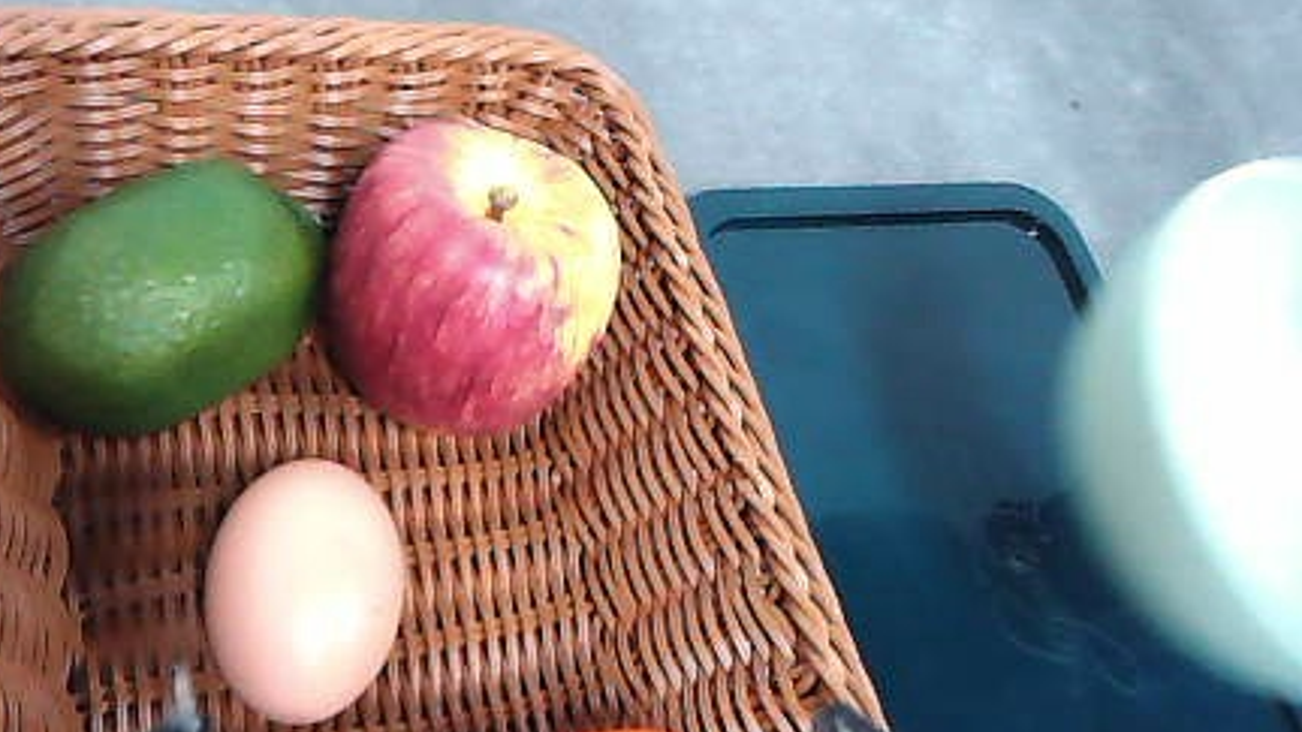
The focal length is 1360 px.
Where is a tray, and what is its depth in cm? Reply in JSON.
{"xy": [902, 311], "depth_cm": 45.6}
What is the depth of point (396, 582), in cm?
31.0
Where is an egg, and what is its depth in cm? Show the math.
Position in the image: (308, 558)
Opposite edges: (304, 462), (304, 721)
Apparent size = 721 - 462 = 259 px
True size ≈ 5.8 cm
Distance from the camera = focal length * true size / apparent size = 1360 * 5.8 / 259 = 30.5 cm
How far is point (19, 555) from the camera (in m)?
0.294
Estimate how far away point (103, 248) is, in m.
0.300
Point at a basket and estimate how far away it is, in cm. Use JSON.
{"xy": [610, 558], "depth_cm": 35.4}
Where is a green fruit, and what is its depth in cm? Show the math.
Position in the image: (173, 287)
Opposite edges: (13, 382), (306, 215)
Apparent size = sqrt((306 - 13)^2 + (382 - 215)^2) = 337 px
True size ≈ 7.7 cm
Distance from the camera = focal length * true size / apparent size = 1360 * 7.7 / 337 = 31.1 cm
